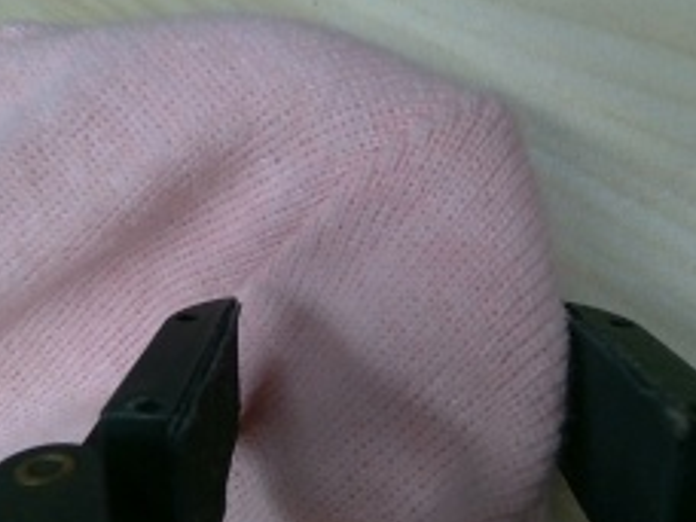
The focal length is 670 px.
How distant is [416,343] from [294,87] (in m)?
0.05

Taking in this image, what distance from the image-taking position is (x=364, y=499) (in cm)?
8.6

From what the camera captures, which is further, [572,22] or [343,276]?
[572,22]

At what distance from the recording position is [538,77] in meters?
0.14

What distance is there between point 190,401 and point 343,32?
0.349 feet

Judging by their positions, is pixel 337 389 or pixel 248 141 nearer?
pixel 337 389

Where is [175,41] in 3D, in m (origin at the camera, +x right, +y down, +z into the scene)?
(-0.030, -0.038, 0.116)

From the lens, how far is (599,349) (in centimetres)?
8.1

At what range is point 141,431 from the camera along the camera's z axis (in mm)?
65

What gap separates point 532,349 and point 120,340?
67 millimetres

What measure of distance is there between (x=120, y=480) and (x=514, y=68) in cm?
11.2

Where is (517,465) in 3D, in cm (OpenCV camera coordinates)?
(2.1, 2.6, 8.2)

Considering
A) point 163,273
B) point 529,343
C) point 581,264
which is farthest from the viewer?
point 581,264

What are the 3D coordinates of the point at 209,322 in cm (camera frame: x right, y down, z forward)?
(-1.9, 0.8, 8.8)

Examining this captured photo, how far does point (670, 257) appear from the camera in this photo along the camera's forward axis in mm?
124

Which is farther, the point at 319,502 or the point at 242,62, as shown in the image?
the point at 242,62

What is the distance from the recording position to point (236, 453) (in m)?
0.10

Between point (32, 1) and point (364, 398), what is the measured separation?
15.3 cm

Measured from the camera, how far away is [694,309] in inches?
4.75

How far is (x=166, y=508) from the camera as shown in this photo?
67 millimetres

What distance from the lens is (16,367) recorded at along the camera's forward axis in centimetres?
11.8

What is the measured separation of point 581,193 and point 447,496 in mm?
72

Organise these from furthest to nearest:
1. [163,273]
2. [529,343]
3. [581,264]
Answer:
1. [581,264]
2. [163,273]
3. [529,343]
